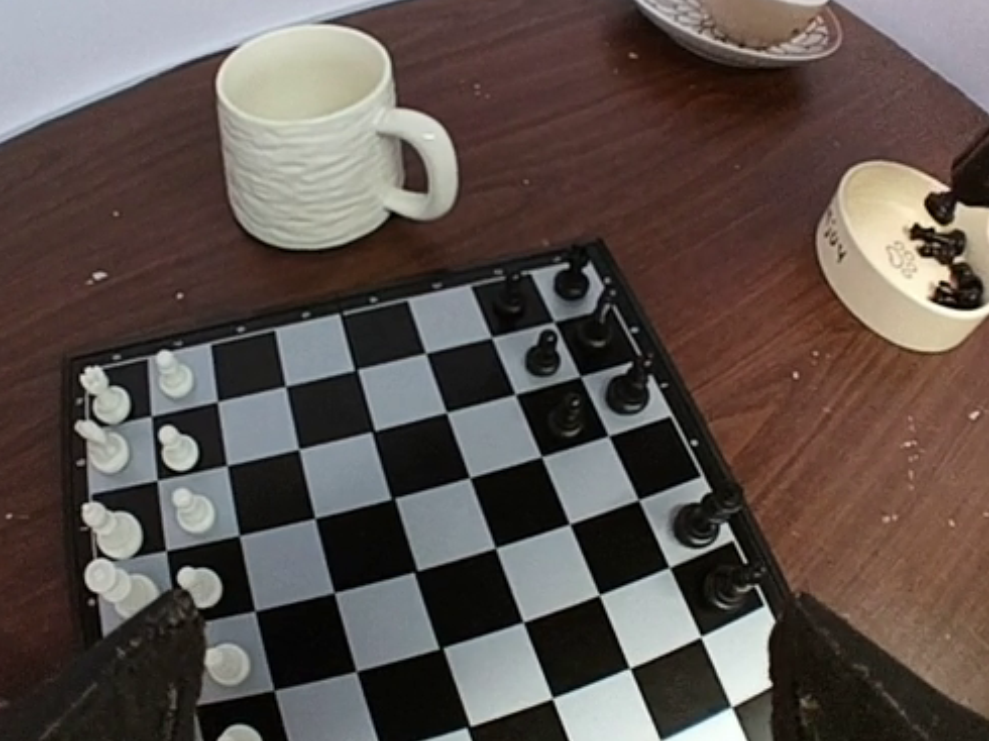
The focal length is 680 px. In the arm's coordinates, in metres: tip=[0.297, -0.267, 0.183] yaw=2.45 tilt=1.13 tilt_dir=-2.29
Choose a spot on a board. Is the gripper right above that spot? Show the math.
Board: at (457, 580)
Where the gripper would land: (454, 715)
Error right in the picture: about 0.000 m
Error up in the picture: about 0.052 m
Picture right, in the arm's axes = (cos(yaw), sin(yaw)) = (cos(2.45), sin(2.45)) = (-0.770, 0.638)
Picture up, in the arm's axes = (-sin(yaw), cos(yaw)) = (-0.638, -0.770)
Move = error right * picture right + error up * picture up = 0.000 * (-0.770, 0.638) + 0.052 * (-0.638, -0.770) = (-0.033, -0.040) m
Goal = tip + move = (0.297, -0.267) + (-0.033, -0.040) = (0.264, -0.307) m
Distance to move = sqrt((-0.033)^2 + (-0.040)^2) = 0.052 m
Lined up (within 0.02 m)? 0.052 >= 0.02, so no
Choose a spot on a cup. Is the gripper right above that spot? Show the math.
Cup: at (313, 126)
Where the gripper would land: (454, 715)
Error right in the picture: about -0.076 m
Error up in the picture: about 0.228 m
Picture right, in the arm's axes = (cos(yaw), sin(yaw)) = (cos(2.45), sin(2.45)) = (-0.770, 0.638)
Picture up, in the arm's axes = (-sin(yaw), cos(yaw)) = (-0.638, -0.770)
Move = error right * picture right + error up * picture up = -0.076 * (-0.770, 0.638) + 0.228 * (-0.638, -0.770) = (-0.087, -0.224) m
Goal = tip + move = (0.297, -0.267) + (-0.087, -0.224) = (0.210, -0.491) m
Distance to move = sqrt((-0.087)^2 + (-0.224)^2) = 0.240 m
Lined up (within 0.02 m)? 0.240 >= 0.02, so no
